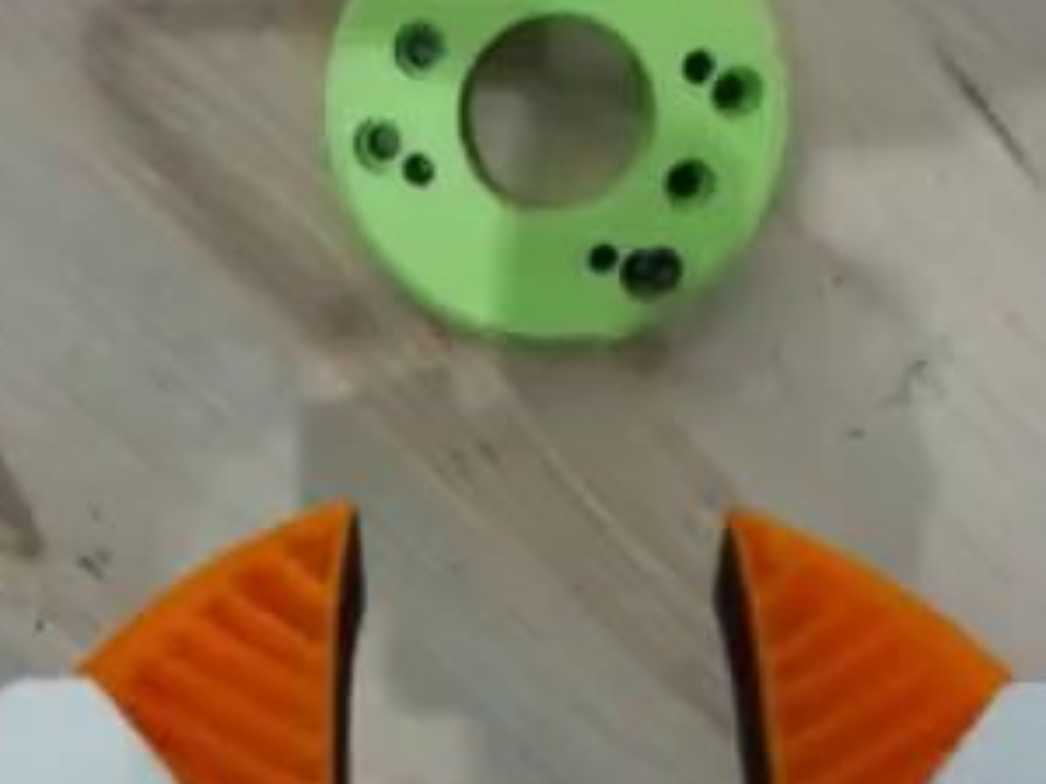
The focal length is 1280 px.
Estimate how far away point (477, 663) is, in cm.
30.4
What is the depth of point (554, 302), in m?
0.255
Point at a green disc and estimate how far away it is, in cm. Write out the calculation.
Position in the image: (543, 274)
Endpoints: (327, 127), (785, 127)
Size in the image = 785 − 327 = 458 px
Physical size ≈ 8.8 cm
Depth = focal length × physical size ÷ size in the image = 1280 × 8.8 ÷ 458 = 24.6 cm
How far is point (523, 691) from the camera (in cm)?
30.7
